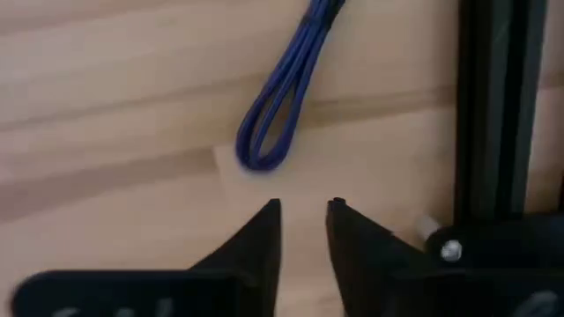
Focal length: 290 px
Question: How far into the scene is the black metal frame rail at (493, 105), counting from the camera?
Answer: 0.127 m

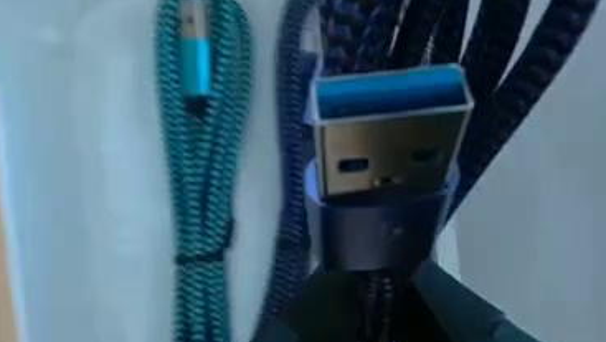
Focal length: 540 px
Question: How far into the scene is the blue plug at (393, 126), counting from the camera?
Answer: 0.062 m

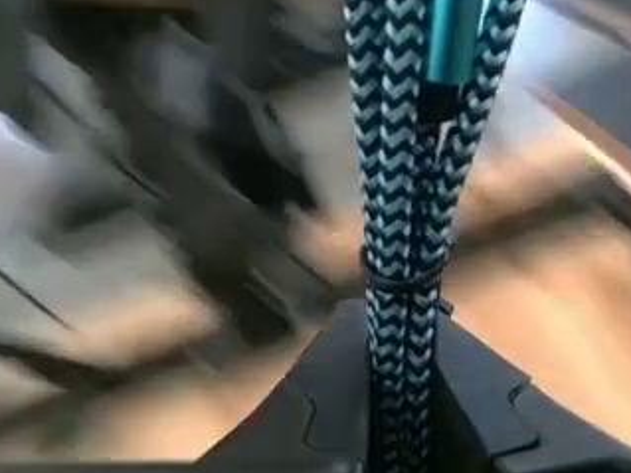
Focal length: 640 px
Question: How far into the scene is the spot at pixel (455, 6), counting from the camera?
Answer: 0.065 m

